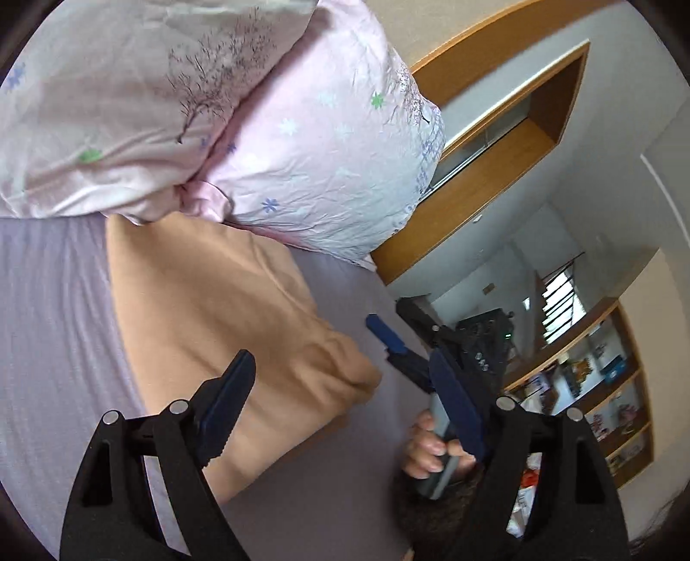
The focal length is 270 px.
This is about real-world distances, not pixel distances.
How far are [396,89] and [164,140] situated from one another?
1.026 feet

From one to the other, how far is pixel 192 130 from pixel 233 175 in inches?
3.22

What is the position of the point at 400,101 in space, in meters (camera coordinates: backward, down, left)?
(-0.324, -0.266, -0.083)

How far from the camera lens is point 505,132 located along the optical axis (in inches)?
54.91

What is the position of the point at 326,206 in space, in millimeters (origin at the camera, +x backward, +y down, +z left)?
(-370, -106, 26)

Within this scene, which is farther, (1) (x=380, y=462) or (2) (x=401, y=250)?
(2) (x=401, y=250)

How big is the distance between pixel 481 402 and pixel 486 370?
0.160 m

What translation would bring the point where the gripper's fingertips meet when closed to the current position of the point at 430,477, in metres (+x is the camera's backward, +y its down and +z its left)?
(-0.071, 0.160, -0.085)

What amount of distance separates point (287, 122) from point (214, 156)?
100 millimetres

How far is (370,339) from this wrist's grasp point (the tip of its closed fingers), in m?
0.332

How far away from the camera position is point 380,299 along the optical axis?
1.996 ft

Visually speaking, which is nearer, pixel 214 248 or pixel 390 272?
pixel 214 248

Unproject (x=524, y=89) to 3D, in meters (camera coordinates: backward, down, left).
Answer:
(-0.566, -0.648, -0.612)

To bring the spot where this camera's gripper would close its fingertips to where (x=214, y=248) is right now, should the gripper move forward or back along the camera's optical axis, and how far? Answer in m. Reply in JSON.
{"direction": "forward", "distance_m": 0.122}

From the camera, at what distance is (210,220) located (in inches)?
11.09

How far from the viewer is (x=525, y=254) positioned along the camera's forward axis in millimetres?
3075

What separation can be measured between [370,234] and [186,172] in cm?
35.2

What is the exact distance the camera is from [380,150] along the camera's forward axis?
34.7 centimetres

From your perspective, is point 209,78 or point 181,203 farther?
point 181,203

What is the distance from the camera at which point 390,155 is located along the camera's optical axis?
0.367 meters

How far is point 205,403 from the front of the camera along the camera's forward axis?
0.240 feet

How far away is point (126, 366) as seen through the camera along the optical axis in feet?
0.451

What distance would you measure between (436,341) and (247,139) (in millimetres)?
293

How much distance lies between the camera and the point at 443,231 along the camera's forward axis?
1.702 m

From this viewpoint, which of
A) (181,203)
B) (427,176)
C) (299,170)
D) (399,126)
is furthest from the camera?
(427,176)

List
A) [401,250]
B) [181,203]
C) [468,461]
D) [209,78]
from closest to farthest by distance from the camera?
[209,78] < [468,461] < [181,203] < [401,250]

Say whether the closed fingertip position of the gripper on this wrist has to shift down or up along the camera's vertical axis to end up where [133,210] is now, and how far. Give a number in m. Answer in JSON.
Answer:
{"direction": "up", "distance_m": 0.101}
